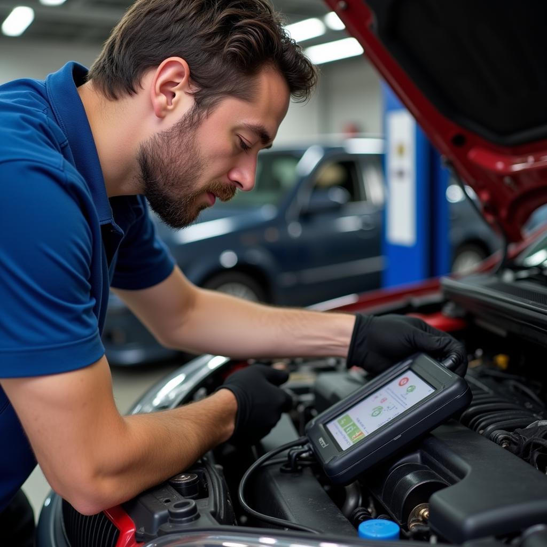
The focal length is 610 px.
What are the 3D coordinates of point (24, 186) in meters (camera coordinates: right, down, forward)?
(-0.33, -0.12, 0.82)

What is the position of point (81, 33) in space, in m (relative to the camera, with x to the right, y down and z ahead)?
(-3.16, -3.95, 10.03)

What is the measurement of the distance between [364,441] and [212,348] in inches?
22.6

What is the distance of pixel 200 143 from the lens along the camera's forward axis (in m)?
1.06

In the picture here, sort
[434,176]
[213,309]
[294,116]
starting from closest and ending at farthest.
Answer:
1. [213,309]
2. [434,176]
3. [294,116]

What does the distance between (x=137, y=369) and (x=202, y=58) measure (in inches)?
124

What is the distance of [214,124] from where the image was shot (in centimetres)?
105

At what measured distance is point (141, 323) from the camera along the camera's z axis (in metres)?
3.63

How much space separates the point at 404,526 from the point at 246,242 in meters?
3.23

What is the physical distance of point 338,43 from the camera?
1058 cm

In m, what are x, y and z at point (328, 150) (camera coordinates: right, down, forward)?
(0.41, -0.92, 4.55)

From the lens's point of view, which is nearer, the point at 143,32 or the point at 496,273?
the point at 143,32

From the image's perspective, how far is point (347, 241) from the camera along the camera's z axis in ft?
14.7

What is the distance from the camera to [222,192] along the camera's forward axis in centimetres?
117

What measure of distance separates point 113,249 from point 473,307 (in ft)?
2.71

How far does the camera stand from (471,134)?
1597 millimetres

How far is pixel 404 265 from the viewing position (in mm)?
4145

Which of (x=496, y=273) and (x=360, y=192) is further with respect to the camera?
(x=360, y=192)

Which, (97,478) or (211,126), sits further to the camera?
(211,126)

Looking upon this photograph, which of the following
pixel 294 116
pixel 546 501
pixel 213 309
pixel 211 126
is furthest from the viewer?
pixel 294 116

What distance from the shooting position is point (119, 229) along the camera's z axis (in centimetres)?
112

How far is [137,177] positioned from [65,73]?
223mm

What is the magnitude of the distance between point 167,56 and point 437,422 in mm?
766
